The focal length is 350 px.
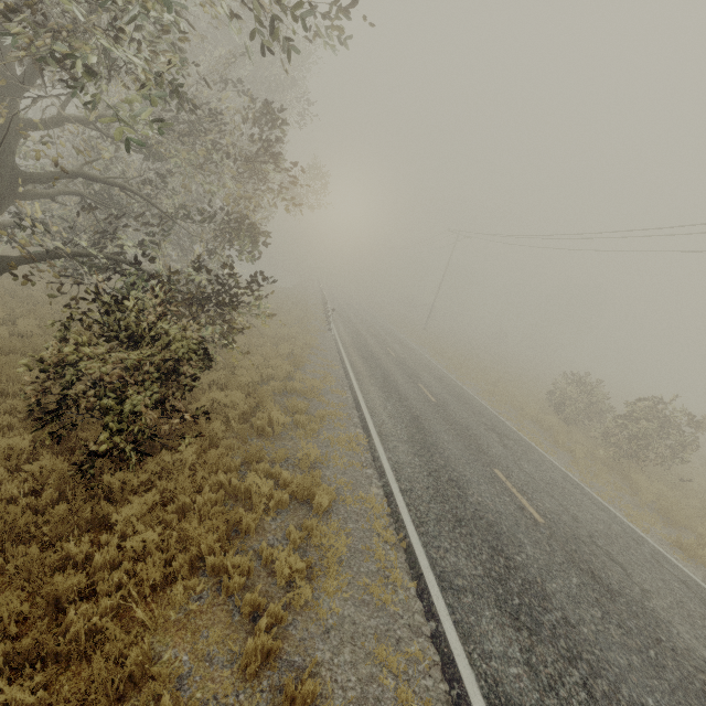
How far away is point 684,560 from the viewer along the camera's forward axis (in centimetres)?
916

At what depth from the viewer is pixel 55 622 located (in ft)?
13.6

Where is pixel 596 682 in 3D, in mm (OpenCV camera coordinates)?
(3373, 4566, 4895)

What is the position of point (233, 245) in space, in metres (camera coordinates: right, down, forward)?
(-3.92, -3.52, 11.55)

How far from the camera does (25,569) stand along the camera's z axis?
174 inches

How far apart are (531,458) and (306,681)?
432 inches

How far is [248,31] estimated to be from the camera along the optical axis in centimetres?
1614

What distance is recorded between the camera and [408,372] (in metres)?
19.5

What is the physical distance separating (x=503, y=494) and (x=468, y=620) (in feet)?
14.7

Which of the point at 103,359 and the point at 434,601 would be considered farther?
the point at 103,359

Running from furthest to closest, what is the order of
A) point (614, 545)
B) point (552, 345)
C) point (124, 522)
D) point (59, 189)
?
point (552, 345), point (59, 189), point (614, 545), point (124, 522)

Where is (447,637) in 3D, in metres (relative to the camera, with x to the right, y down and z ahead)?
(1.34, 4.05, 5.03)

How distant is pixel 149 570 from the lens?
4.48 meters

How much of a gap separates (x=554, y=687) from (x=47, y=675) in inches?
234

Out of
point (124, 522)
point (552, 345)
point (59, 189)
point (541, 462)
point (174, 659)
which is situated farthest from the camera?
point (552, 345)

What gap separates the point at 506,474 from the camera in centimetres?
1045

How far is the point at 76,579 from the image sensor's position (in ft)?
13.9

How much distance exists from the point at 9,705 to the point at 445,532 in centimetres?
640

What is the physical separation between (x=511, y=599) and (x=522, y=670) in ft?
3.90

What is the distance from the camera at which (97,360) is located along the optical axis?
574cm

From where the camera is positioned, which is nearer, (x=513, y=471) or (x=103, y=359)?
(x=103, y=359)

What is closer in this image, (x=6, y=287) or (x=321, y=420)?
(x=321, y=420)
